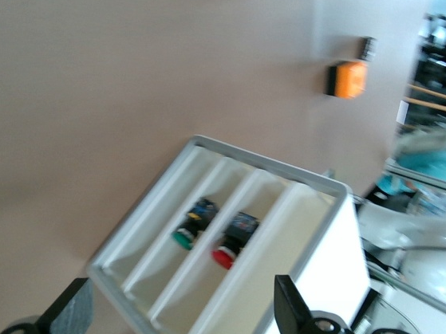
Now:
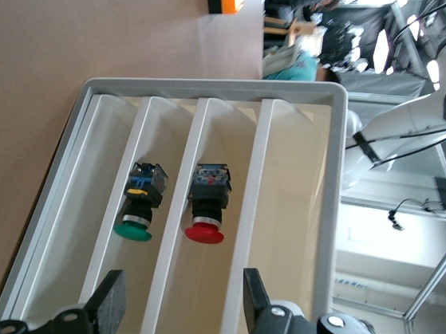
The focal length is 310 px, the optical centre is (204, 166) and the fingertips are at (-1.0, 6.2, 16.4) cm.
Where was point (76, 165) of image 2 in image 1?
[167, 186]
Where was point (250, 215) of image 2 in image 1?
[249, 256]
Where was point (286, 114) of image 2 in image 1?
[309, 196]
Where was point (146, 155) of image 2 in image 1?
[213, 194]
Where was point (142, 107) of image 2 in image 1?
[220, 162]
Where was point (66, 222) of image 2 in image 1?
[152, 219]
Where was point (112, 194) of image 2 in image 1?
[176, 212]
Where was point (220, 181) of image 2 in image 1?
[247, 228]
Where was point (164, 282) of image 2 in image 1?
[181, 277]
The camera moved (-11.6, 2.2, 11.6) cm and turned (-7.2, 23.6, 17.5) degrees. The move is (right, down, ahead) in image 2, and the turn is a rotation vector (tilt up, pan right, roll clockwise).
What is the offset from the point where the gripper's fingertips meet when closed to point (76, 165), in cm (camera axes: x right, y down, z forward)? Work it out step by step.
In image 1: (167, 186)
Lens distortion: small
Without the rotation = (167, 186) rotated by (7.2, -23.6, -17.5) degrees = (28, 180)
Parallax in x = 28 - 76 = -48 px
Pixels from centre = 28 - 204 = -176 px
Depth = (focal length · move right - pixels from centre · move ahead) / parallax = (310 · (-11.6) - (-176) · 11.6) / (-48) = (-3596 - (-2041.6)) / (-48) = -1554.4 / (-48) = 32.4 cm
Right of the camera = (x - centre x) · depth / focal length = (76 - 204) · 32.4 / 310 = -13.4 cm
Down from the camera = (y - centre y) · depth / focal length = (165 - 166) · 32.4 / 310 = -0.1 cm
Offset = (right, down, depth) - fingertips = (-13.4, -0.1, 32.4) - (-1.0, 6.2, 16.4) = (-12.4, -6.3, 16.0) cm
Is that point where the fingertips would close? no
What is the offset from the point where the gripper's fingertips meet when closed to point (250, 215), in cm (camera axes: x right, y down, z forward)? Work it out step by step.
In image 1: (249, 256)
Lens distortion: small
Without the rotation = (249, 256) rotated by (7.2, -23.6, -17.5) degrees = (141, 218)
Parallax in x = 141 - 250 = -109 px
Pixels from centre = 141 - 204 = -63 px
Depth = (focal length · move right - pixels from centre · move ahead) / parallax = (310 · (-11.6) - (-63) · 11.6) / (-109) = (-3596 - (-730.8)) / (-109) = -2865.2 / (-109) = 26.3 cm
Right of the camera = (x - centre x) · depth / focal length = (250 - 204) · 26.3 / 310 = 3.9 cm
Down from the camera = (y - centre y) · depth / focal length = (215 - 166) · 26.3 / 310 = 4.2 cm
Offset = (right, down, depth) - fingertips = (3.9, 4.2, 26.3) - (-1.0, 6.2, 16.4) = (4.9, -2.0, 9.9) cm
Is that point where the fingertips would close? no
